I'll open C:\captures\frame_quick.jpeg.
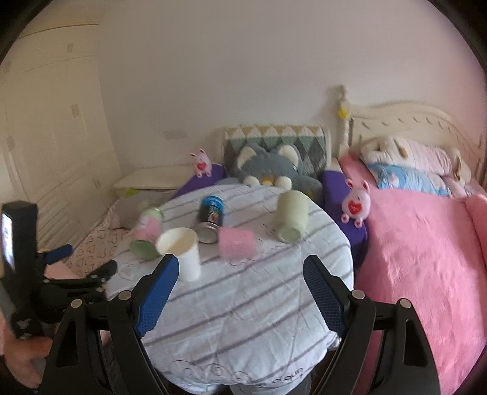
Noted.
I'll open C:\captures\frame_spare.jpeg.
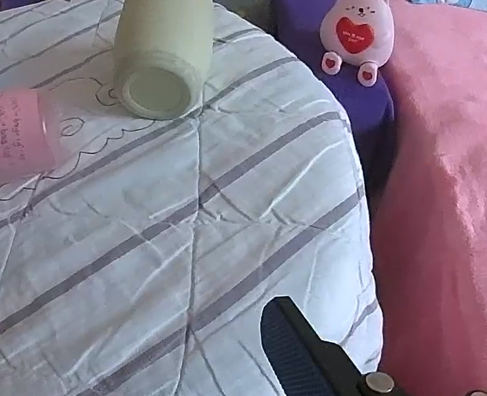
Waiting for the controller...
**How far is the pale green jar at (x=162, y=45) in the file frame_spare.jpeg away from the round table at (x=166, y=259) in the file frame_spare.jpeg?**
13.6 cm.

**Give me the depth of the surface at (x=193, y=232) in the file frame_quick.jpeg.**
31.5 cm.

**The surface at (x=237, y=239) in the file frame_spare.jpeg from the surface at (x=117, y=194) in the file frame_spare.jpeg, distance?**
7.8 cm.

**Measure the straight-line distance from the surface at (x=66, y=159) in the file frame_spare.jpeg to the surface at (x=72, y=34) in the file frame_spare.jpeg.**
18.8 cm.

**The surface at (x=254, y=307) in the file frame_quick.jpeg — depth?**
26.8 cm.

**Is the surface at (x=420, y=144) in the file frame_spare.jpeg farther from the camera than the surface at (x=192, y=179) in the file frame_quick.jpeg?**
No.

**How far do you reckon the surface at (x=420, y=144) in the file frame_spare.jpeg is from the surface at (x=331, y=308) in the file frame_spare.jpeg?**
40.5 cm.

